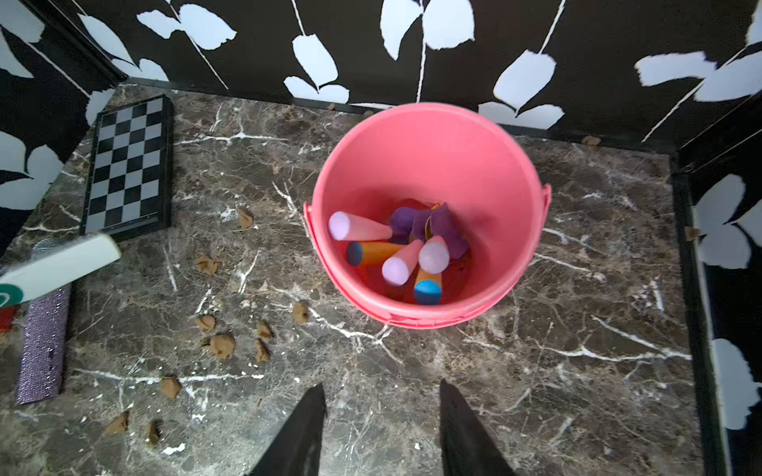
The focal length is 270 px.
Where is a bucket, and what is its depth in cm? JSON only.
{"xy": [411, 135], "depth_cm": 29.7}
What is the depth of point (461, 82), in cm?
45.6
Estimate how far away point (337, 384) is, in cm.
36.7
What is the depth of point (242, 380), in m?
0.38
